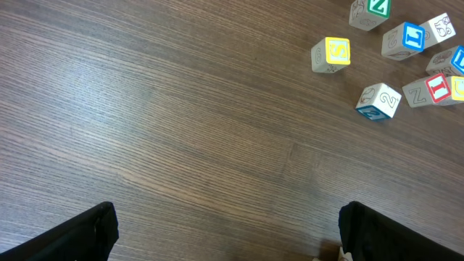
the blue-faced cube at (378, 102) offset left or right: 0.162 meters right
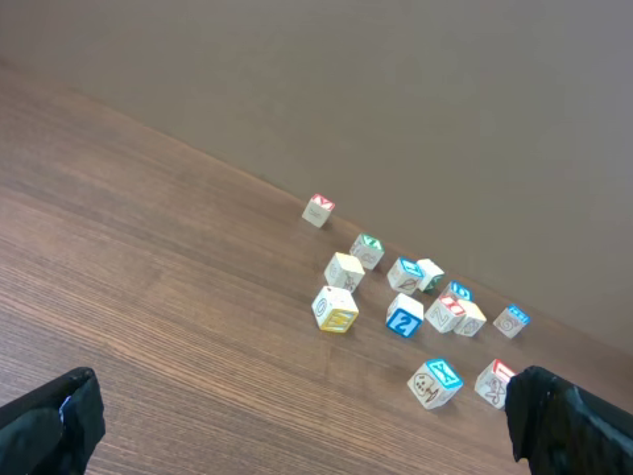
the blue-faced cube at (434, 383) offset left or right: 0.108 meters right
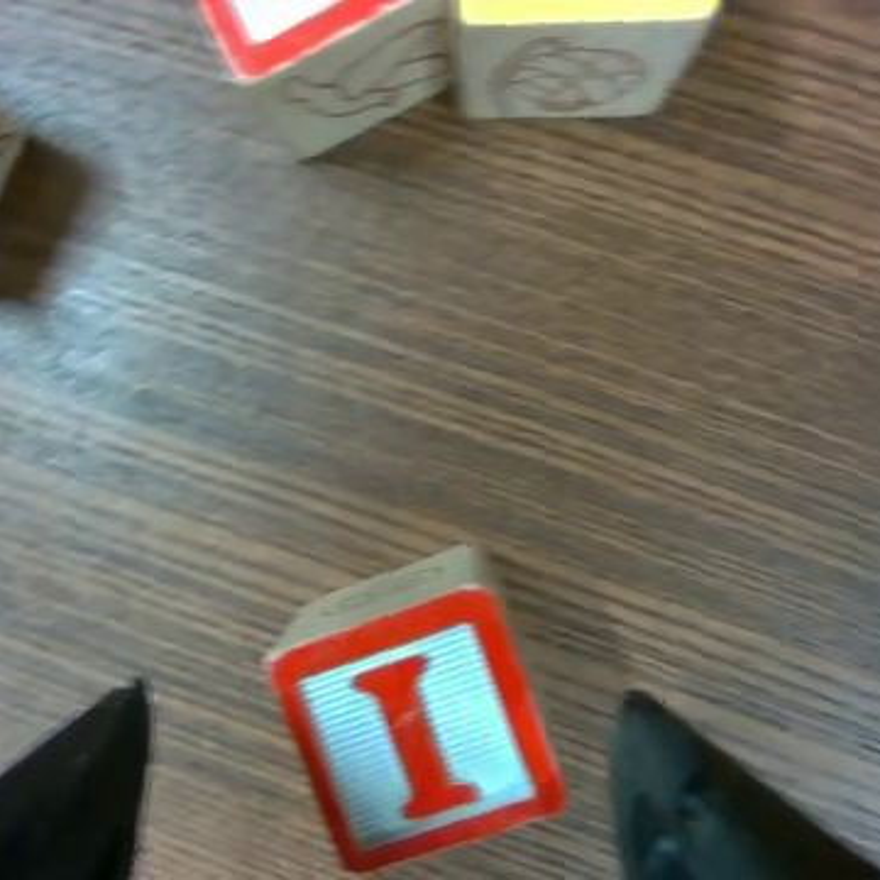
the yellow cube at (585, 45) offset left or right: 0.025 meters right
